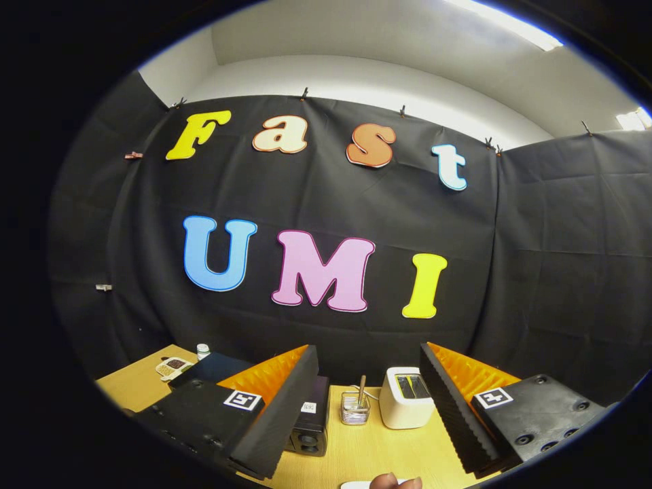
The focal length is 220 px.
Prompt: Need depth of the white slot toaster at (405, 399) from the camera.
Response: 379 mm

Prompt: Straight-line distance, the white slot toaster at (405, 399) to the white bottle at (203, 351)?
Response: 744 mm

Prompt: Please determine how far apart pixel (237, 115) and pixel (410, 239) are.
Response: 1086 mm

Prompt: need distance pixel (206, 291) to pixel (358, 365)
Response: 706 mm

